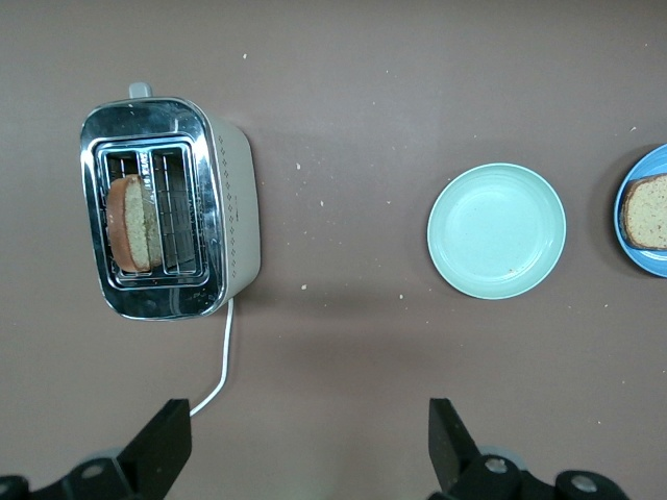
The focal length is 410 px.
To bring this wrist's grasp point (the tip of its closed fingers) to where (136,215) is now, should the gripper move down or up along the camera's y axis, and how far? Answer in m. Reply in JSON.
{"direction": "up", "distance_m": 0.104}

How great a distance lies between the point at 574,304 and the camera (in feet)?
2.005

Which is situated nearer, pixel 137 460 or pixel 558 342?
pixel 137 460

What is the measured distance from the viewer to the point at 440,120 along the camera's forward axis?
0.584 m

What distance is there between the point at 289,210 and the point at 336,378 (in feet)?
0.911

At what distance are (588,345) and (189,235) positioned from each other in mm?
606

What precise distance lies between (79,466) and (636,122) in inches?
28.35

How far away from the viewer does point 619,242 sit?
59.3 cm

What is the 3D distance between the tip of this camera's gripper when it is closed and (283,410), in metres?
0.541

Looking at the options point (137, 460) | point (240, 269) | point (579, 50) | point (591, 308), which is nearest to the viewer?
point (137, 460)

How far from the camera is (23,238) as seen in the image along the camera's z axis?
25.49 inches

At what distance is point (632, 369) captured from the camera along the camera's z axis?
24.40 inches

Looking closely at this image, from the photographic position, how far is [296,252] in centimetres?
62.4

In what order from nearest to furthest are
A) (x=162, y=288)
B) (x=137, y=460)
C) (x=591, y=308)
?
(x=137, y=460) < (x=162, y=288) < (x=591, y=308)

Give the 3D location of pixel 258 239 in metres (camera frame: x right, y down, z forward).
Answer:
(-0.116, -0.023, 0.600)

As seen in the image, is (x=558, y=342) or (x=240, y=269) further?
(x=558, y=342)

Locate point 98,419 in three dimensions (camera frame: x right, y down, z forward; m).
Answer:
(-0.409, 0.283, 0.686)

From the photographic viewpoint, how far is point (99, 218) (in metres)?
0.446

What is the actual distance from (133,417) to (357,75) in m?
0.662

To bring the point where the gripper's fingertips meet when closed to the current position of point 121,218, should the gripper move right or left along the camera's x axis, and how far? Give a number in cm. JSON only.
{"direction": "left", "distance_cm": 20.6}

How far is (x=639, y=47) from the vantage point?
55.5 cm

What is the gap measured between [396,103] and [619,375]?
0.540 meters

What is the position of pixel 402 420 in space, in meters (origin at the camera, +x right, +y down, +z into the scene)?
(0.107, 0.269, 0.654)

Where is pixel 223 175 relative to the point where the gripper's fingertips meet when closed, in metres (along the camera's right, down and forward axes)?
(-0.119, -0.152, 0.294)

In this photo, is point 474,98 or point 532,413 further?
point 532,413

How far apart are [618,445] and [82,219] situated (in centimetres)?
92.6

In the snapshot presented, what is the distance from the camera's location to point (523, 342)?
62.4cm
